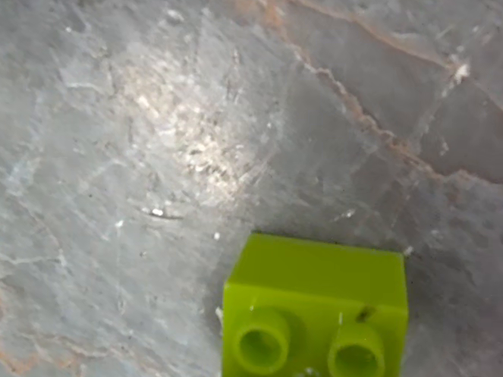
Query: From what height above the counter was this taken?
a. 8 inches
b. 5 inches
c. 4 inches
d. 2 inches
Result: c. 4 inches
